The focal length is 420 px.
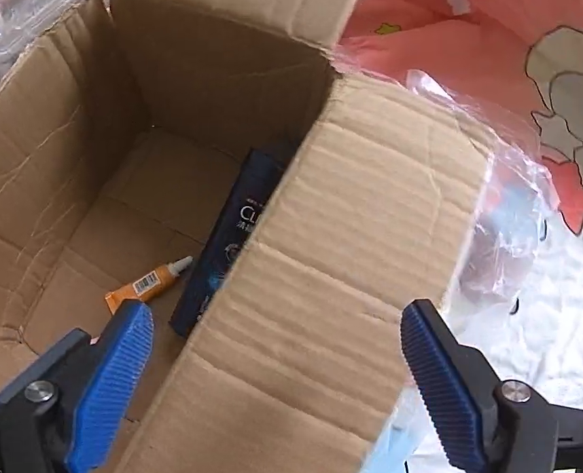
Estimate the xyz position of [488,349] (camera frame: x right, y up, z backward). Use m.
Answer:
(0.157, -0.092, -0.298)

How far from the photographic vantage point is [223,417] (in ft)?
0.47

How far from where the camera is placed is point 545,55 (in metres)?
0.38

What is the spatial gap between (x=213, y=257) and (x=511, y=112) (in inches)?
12.88

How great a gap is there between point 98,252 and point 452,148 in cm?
27.0

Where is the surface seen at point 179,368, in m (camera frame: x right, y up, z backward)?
(-0.042, -0.050, -0.148)

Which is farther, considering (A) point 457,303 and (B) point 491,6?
(B) point 491,6

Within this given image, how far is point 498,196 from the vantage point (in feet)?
0.99

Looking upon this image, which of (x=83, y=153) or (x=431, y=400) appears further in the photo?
(x=83, y=153)

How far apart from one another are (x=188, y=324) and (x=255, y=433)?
13.9 centimetres

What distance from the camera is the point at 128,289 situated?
0.30m

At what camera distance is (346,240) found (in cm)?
16.3

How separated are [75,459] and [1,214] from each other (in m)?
0.23

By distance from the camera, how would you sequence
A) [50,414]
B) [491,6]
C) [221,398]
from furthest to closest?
[491,6] > [221,398] > [50,414]

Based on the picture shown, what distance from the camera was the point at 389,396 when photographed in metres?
0.15

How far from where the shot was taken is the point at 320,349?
15.0 cm

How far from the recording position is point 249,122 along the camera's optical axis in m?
0.28

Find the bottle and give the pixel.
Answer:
[240,224]
